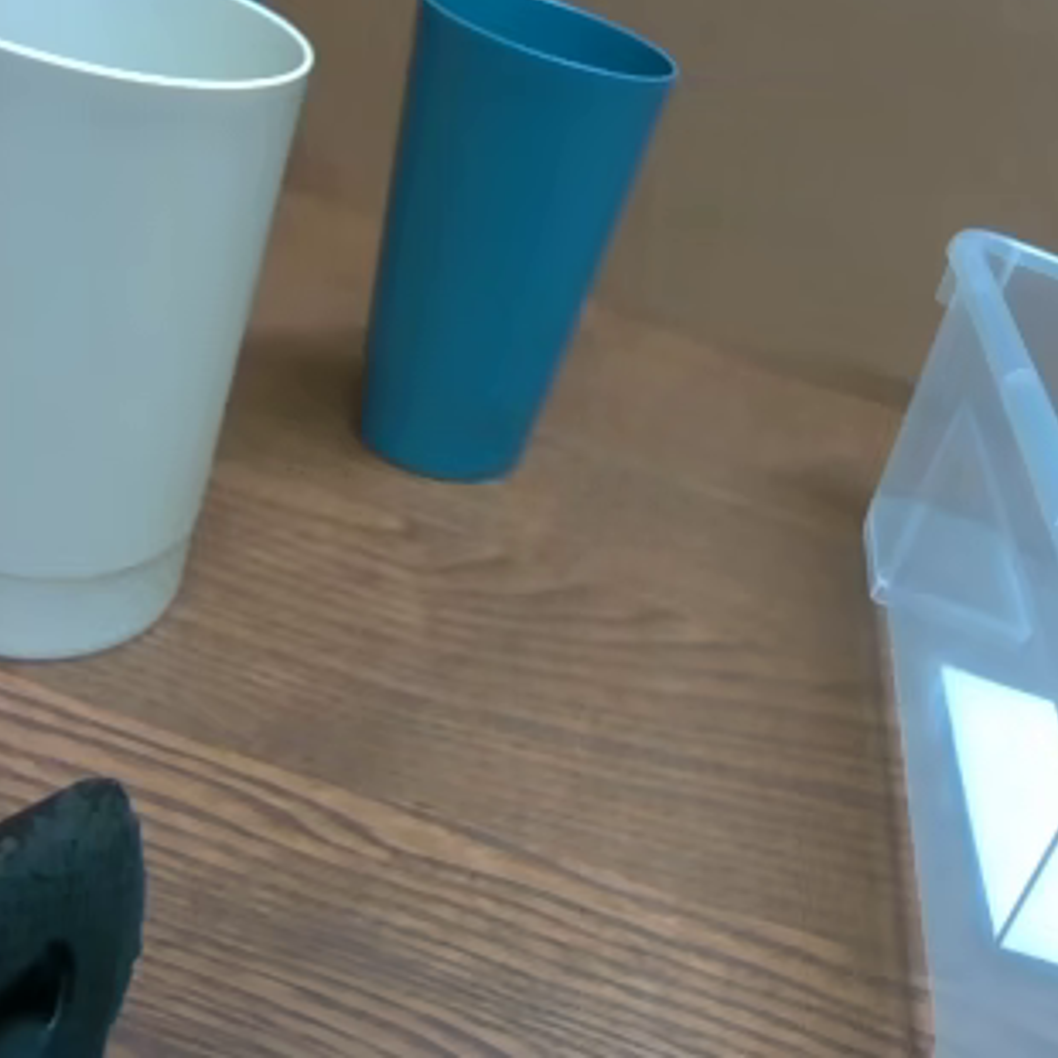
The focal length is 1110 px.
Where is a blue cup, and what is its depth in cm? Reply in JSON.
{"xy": [534, 97], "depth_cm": 33.9}
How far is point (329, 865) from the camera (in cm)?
26.8
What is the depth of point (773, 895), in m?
0.308
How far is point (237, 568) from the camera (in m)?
0.344
